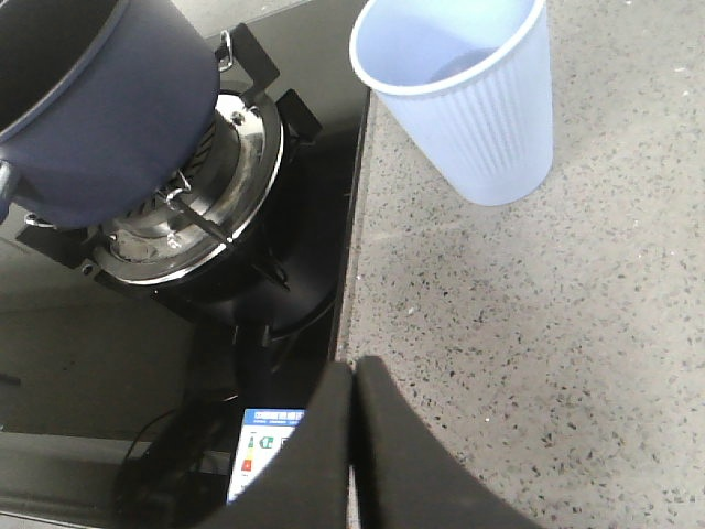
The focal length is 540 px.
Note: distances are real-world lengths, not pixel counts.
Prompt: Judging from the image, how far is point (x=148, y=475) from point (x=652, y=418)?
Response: About 10.3 inches.

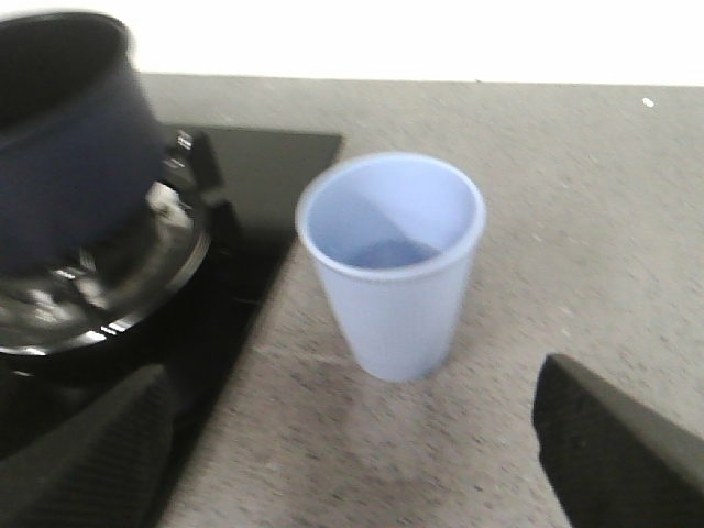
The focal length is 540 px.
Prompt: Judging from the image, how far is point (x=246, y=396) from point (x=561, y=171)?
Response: About 11.2 inches.

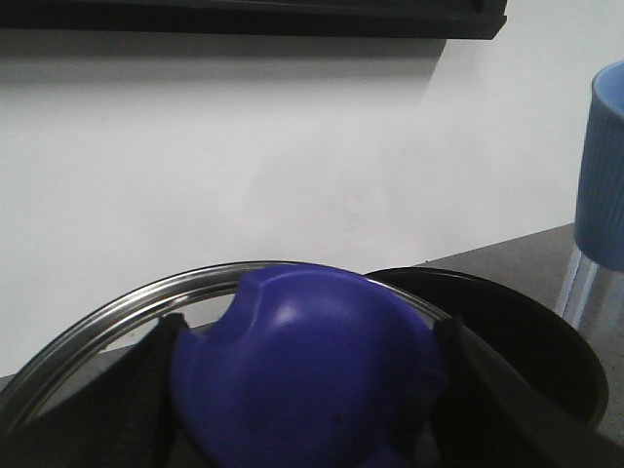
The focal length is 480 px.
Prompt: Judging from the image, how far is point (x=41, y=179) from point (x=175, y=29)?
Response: About 6.7 inches.

